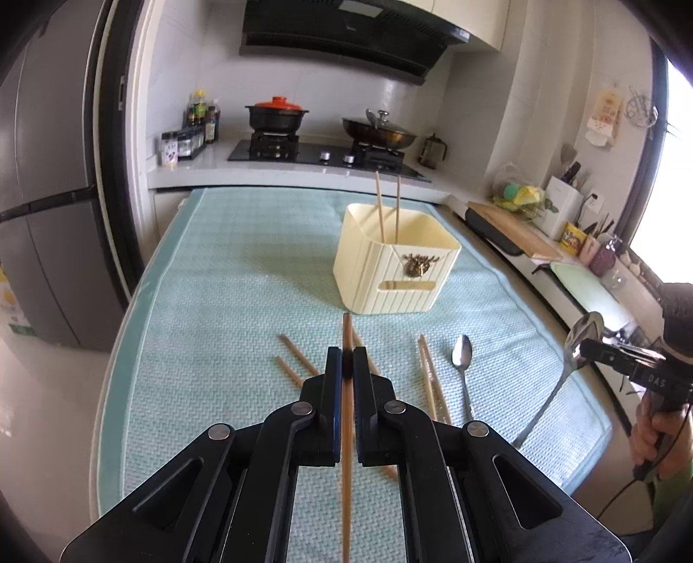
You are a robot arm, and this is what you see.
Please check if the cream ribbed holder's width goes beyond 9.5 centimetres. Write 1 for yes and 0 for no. 1
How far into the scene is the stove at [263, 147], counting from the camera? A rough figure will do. 86 centimetres.
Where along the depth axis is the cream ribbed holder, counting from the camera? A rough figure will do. 36 centimetres.
